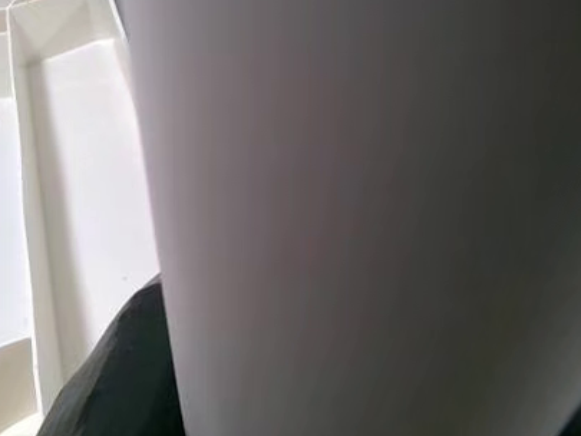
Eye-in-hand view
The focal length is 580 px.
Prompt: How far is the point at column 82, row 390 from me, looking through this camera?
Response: 6 cm

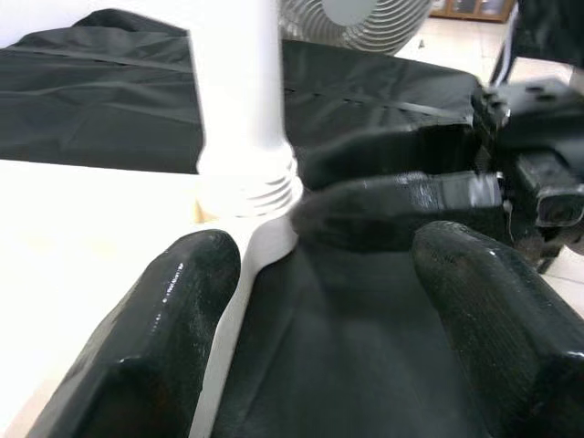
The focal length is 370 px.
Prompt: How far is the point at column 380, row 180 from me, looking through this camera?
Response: 13 cm

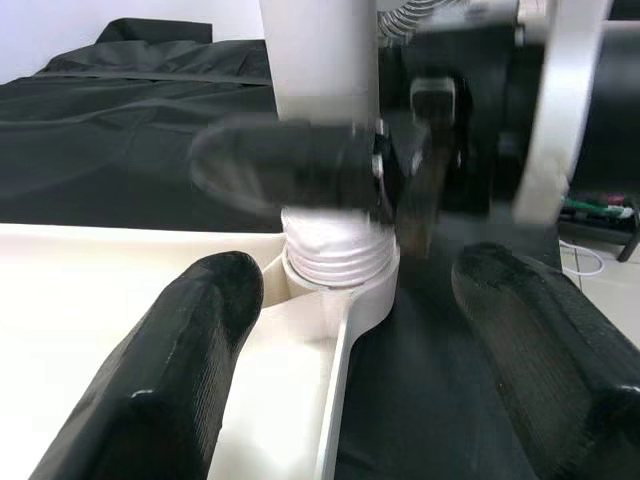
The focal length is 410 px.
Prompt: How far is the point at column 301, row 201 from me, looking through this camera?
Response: 11 cm

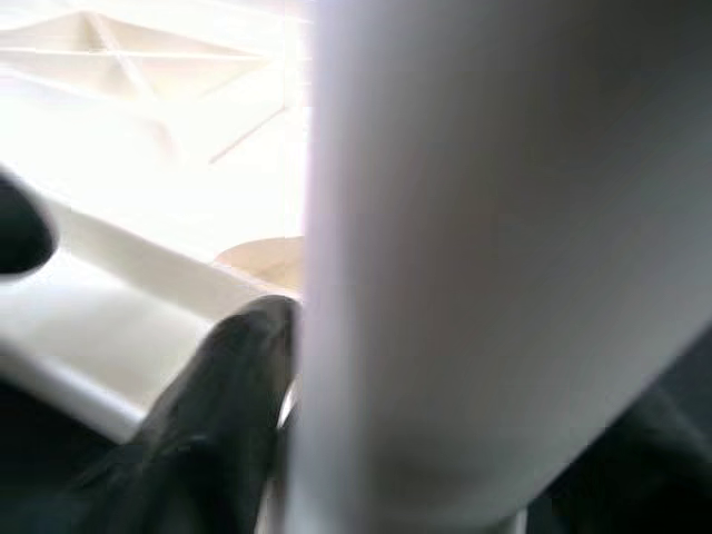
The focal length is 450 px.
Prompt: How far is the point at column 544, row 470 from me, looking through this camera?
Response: 6 cm

